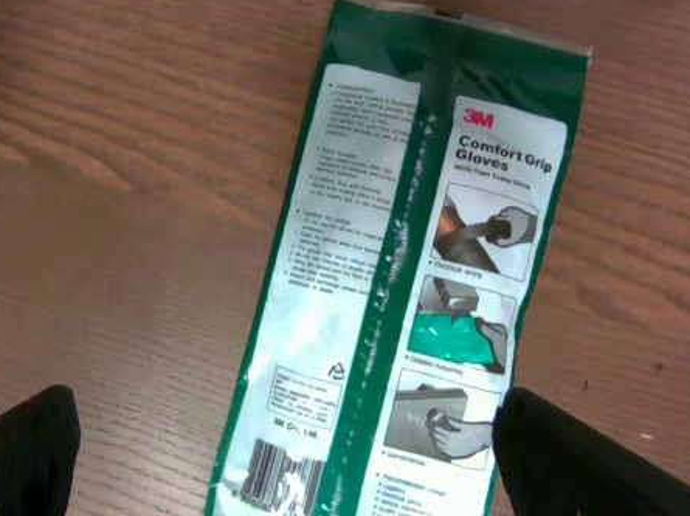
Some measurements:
- I'm aiming for the package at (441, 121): left or right from here?
1. left
2. right
- 2
- How far should I advance the hand so its fingertips are level with the package?
1. 3 inches
2. 5 inches
3. 7 inches
- 3
